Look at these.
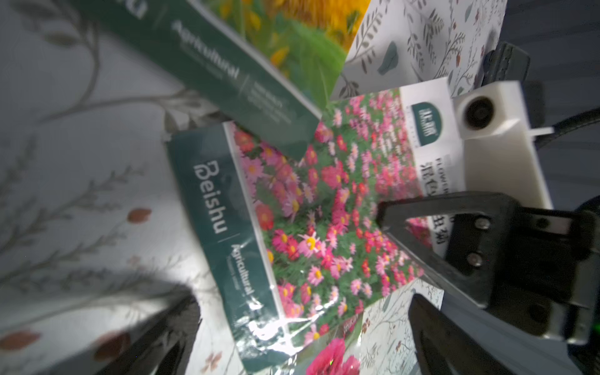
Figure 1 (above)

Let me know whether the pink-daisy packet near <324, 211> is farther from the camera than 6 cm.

yes

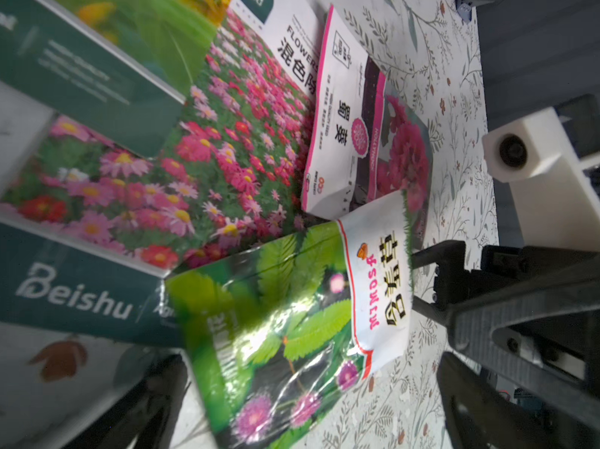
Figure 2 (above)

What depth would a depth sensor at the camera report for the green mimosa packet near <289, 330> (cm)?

11.5 cm

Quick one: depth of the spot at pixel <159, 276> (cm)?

9.3 cm

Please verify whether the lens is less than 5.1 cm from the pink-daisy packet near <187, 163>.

no

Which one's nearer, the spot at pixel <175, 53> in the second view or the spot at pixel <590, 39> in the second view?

the spot at pixel <175, 53> in the second view

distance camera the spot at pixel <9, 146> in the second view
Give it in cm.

7.0 cm

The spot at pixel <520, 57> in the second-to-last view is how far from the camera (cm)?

32.2 cm

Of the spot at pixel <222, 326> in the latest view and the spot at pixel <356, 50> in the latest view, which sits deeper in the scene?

the spot at pixel <356, 50> in the latest view

